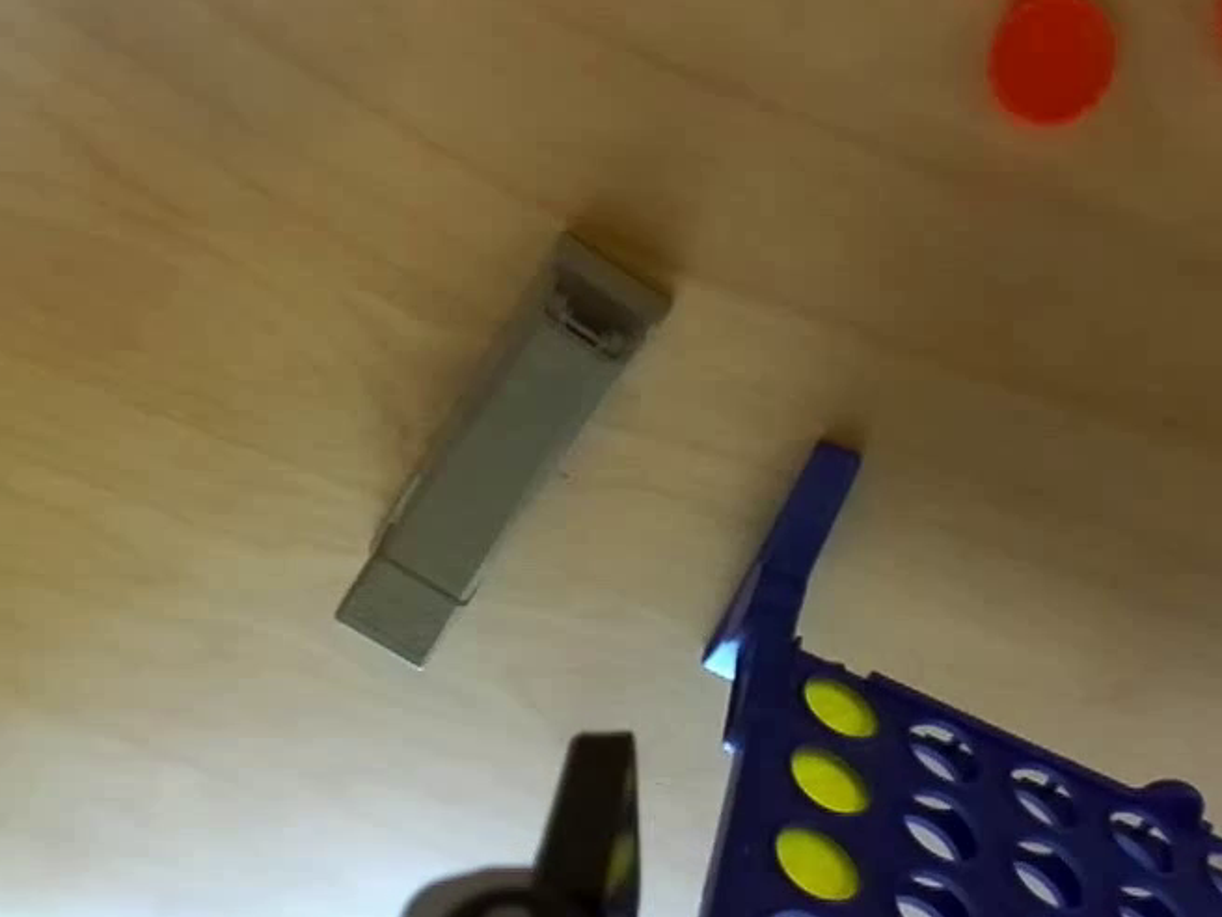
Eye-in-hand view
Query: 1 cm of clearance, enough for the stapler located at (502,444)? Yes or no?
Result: No.
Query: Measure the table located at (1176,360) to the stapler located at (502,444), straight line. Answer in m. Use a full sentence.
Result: The Euclidean distance from the table located at (1176,360) to the stapler located at (502,444) measures 0.196 m.
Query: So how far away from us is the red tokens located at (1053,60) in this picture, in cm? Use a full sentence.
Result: The estimated depth of the red tokens located at (1053,60) from the camera is 34.9 cm.
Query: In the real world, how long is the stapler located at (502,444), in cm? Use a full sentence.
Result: Taking its longest dimension, the stapler located at (502,444) measures about 13.5 cm.
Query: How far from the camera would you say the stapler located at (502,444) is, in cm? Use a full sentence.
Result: The estimated depth of the stapler located at (502,444) from the camera is 39.4 cm.
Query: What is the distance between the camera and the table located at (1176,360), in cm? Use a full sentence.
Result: Relative to the camera, the table located at (1176,360) sits at a depth of 39.5 cm.
